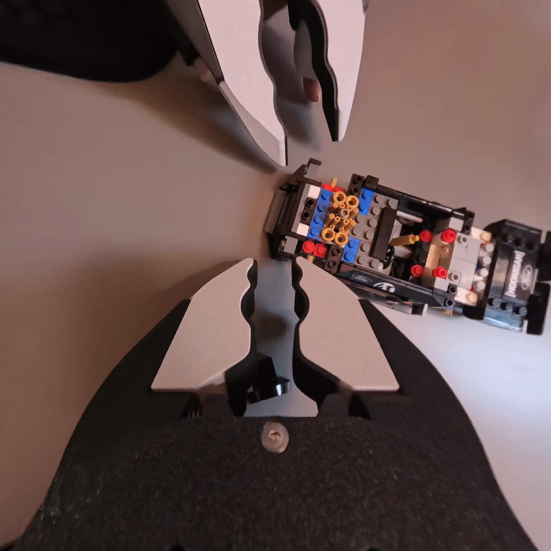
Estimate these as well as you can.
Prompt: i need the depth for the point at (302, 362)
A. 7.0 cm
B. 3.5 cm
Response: A. 7.0 cm

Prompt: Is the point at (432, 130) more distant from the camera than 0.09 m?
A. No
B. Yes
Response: B. Yes

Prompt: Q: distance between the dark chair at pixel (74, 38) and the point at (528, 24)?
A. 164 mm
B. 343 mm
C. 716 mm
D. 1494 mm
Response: B. 343 mm

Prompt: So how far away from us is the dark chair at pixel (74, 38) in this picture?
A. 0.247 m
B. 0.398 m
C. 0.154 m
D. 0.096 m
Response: C. 0.154 m

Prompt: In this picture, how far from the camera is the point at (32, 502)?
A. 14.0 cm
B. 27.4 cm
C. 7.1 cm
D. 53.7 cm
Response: A. 14.0 cm

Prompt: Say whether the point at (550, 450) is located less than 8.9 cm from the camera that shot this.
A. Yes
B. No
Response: B. No

